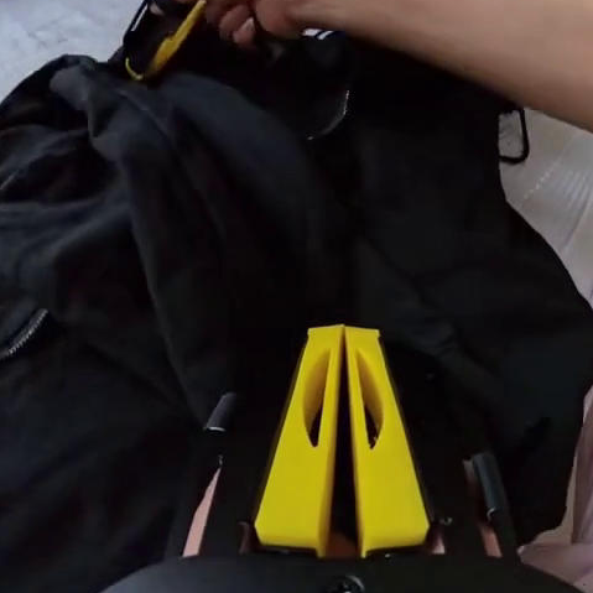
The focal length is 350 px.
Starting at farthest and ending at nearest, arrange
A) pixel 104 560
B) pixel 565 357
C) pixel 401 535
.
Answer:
pixel 565 357 → pixel 104 560 → pixel 401 535

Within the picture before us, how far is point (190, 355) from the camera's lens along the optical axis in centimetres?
16.5

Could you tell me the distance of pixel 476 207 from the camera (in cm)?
23.8

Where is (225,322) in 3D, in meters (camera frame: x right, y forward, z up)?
(-0.036, 0.175, -0.013)

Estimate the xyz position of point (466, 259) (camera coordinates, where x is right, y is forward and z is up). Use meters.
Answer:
(0.114, 0.216, 0.027)

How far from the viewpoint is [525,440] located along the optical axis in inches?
5.78

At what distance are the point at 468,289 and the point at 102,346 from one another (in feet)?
0.714

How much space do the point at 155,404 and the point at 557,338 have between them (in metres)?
0.239

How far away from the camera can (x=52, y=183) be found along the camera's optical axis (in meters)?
0.218

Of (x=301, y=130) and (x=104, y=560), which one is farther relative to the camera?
(x=301, y=130)

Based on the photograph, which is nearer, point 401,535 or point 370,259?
point 401,535

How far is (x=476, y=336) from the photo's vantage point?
7.41 inches

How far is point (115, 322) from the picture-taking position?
0.174m

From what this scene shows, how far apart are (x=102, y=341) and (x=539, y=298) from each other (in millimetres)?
270

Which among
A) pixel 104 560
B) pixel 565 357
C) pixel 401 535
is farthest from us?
pixel 565 357

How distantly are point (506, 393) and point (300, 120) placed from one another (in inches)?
10.13

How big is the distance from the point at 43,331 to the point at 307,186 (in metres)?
0.181

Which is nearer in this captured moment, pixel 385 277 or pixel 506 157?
pixel 385 277

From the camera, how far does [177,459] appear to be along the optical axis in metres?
0.152

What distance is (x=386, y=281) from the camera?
7.90 inches

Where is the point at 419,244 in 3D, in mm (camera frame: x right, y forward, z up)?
(81, 222, 36)

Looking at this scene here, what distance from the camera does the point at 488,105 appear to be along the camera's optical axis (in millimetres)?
271

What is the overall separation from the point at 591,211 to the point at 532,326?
0.270m
